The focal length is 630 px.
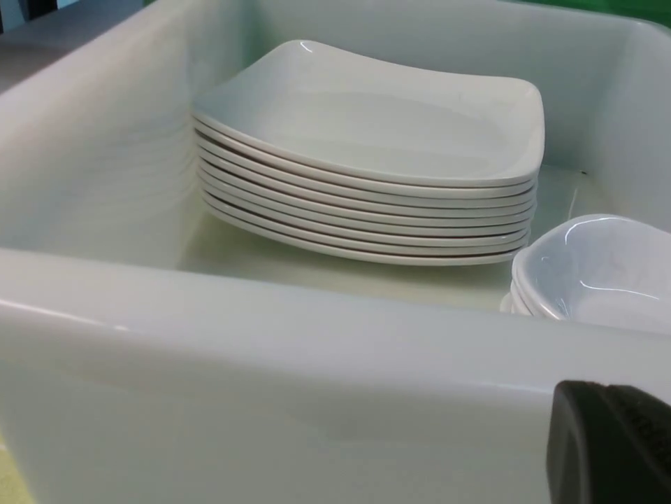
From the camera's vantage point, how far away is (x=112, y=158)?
12.31 inches

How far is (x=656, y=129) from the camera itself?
0.495 metres

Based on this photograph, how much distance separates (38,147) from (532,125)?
35.2 centimetres

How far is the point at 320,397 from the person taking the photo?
13.9 centimetres

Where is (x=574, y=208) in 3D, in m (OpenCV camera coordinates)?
(0.212, -0.038, 0.551)

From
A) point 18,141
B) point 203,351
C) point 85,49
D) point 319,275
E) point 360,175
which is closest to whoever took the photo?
point 203,351

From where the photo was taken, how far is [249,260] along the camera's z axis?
429 mm

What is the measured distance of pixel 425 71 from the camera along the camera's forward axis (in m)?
0.562

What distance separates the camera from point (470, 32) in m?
0.567

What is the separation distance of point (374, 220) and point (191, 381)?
24.9 cm

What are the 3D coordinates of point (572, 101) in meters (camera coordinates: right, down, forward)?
(0.223, -0.142, 0.590)

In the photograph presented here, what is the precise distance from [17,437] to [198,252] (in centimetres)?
22.6

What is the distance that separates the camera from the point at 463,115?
0.507 m

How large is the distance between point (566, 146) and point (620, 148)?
0.069 meters

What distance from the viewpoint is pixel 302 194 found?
15.05 inches

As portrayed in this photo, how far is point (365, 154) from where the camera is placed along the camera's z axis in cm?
42.2

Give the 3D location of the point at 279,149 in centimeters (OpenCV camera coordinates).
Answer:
(-3.3, -6.1, 37.6)

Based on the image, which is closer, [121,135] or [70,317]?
[70,317]

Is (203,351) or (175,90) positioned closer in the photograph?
(203,351)

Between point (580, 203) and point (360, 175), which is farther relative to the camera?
point (580, 203)

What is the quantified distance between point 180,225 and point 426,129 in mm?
195

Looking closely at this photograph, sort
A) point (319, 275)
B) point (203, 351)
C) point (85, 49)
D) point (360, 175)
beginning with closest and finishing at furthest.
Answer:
point (203, 351)
point (85, 49)
point (360, 175)
point (319, 275)

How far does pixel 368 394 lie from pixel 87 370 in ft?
0.216
